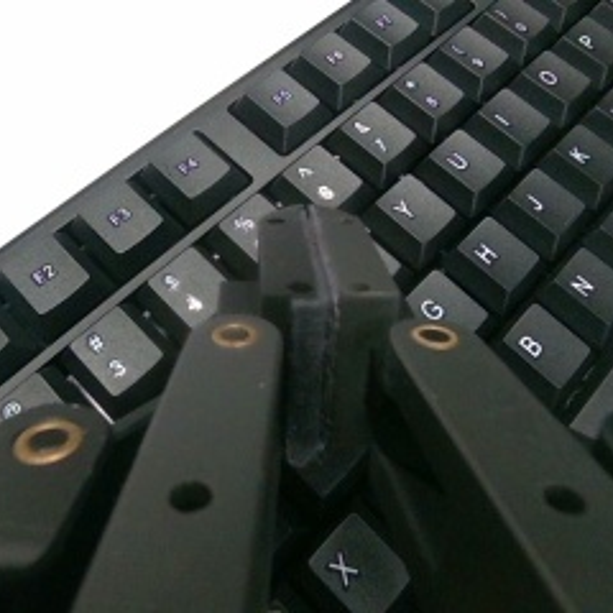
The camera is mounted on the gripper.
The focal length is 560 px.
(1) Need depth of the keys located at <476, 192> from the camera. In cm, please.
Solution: 12.2
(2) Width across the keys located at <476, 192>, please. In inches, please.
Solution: 0.6
